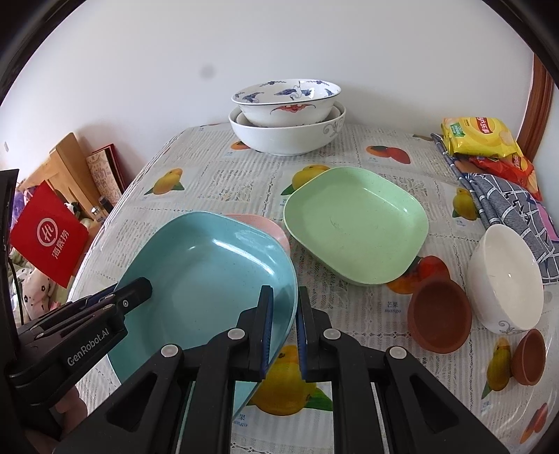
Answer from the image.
Determine the distance from the blue plate @ (210, 265) to the green plate @ (356, 224). Tell me briefly.
approx 169mm
Please estimate how far the spot at (149, 152) lies from the spot at (347, 368). Tell me briefly.
Looks like 716mm.
How far from the camera would you say the blue plate @ (210, 265) is? Answer in a sentence.
It's about 156mm away.
Farther one, the spot at (286, 63) or the green plate @ (356, 224)? Answer in a sentence.
It's the spot at (286, 63).
depth of the spot at (117, 304)
Tell me briefly.
Roughly 109mm from the viewpoint.
So which is further, the spot at (149, 152) or the spot at (353, 329)? Answer in a sentence.
It would be the spot at (149, 152).
